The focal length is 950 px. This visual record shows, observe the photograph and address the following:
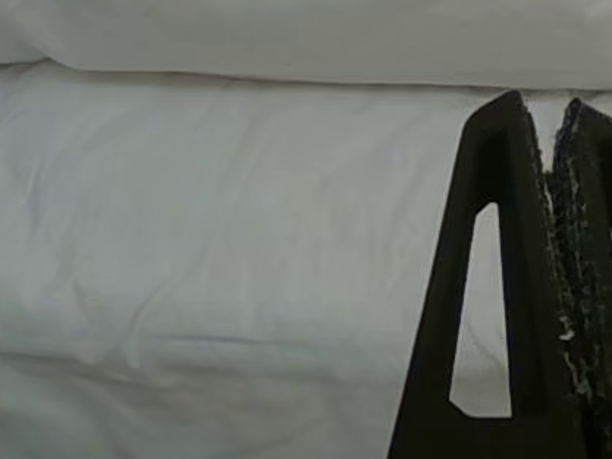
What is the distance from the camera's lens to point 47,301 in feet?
1.464

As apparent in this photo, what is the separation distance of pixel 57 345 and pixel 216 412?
75 millimetres

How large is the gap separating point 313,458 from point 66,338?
0.395ft

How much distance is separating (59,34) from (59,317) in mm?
135

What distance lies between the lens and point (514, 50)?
423mm

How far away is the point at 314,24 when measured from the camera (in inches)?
16.99

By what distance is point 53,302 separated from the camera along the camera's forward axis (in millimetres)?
445

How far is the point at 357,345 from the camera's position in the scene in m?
0.403

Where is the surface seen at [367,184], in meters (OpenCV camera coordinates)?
(0.029, -0.021, 0.431)

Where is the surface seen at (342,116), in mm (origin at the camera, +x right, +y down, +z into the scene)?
(19, -54, 457)

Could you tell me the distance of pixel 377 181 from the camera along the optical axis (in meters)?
0.431

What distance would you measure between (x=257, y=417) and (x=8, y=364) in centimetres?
11.6

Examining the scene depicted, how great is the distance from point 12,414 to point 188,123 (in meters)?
0.158

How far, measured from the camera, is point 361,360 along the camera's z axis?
0.403 m

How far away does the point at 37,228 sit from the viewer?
46.1cm

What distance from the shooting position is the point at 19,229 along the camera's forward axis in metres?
0.464

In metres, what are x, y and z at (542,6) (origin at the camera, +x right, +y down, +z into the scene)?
(0.104, -0.098, 0.402)
